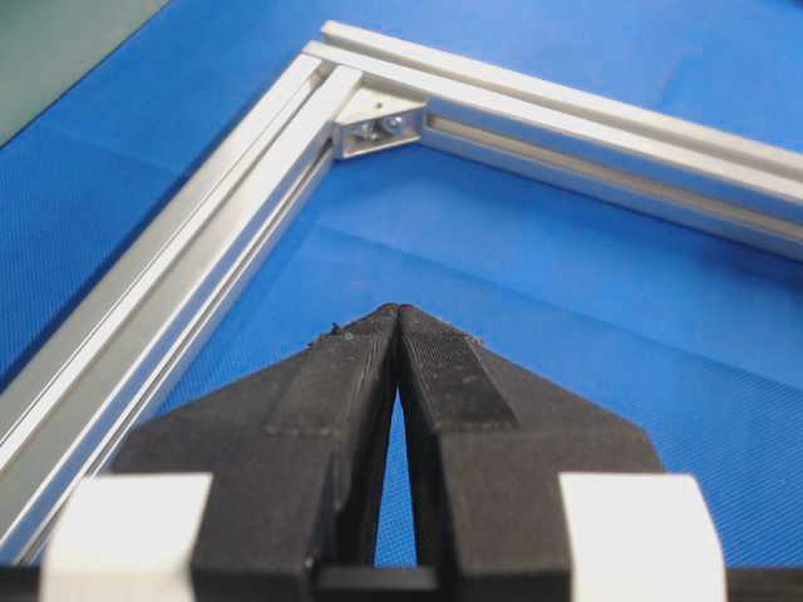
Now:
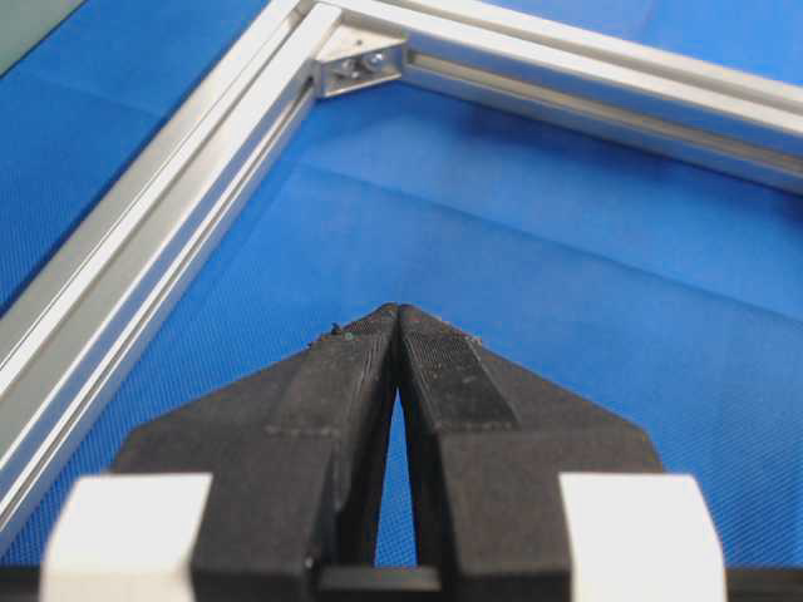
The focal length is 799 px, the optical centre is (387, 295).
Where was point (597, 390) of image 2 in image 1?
hidden
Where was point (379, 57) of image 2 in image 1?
[398, 119]
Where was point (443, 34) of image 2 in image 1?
[462, 100]
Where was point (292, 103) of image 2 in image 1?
[312, 163]
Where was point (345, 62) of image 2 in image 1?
[365, 124]
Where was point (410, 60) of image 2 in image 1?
[430, 124]
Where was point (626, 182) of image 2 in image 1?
[643, 250]
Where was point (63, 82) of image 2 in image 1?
[85, 137]
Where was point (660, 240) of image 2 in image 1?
[677, 309]
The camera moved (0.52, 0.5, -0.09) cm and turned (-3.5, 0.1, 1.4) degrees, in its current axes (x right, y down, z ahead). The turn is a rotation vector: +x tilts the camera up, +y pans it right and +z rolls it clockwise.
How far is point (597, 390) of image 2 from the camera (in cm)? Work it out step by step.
Match in image 1: hidden, so can't triangulate
Estimated depth ≈ 25.1 cm
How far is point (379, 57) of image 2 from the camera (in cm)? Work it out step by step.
Match in image 1: (398, 119)
Lens distortion: small
With the camera's turn undone = (398, 119) rotated by (3.5, -0.1, -1.4) degrees = (392, 67)
Shift in x = 392 - 379 = 13 px
Pixels from centre = 392 - 387 = 5 px
Depth = (focal length · move right - pixels from centre · move ahead) / shift = (799 · 0.52 - 5 · (-0.09)) / 13 = (415.48 - (-0.45)) / 13 = 415.93 / 13 = 32.0 cm
